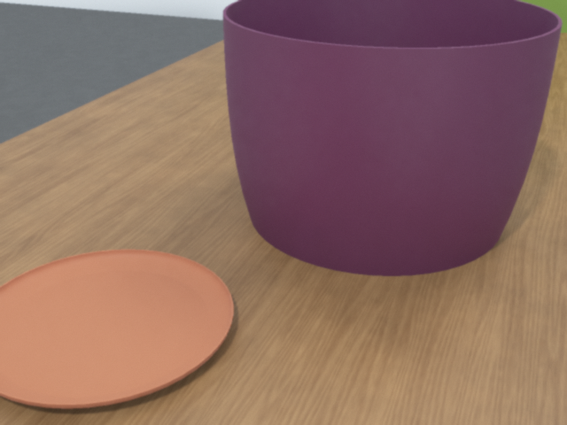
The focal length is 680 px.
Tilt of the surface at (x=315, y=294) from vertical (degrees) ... 90
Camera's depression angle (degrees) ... 26
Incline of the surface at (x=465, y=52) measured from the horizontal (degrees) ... 89
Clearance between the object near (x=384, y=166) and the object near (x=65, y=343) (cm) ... 6.5
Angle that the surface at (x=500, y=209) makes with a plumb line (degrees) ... 11
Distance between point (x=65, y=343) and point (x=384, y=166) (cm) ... 23.1
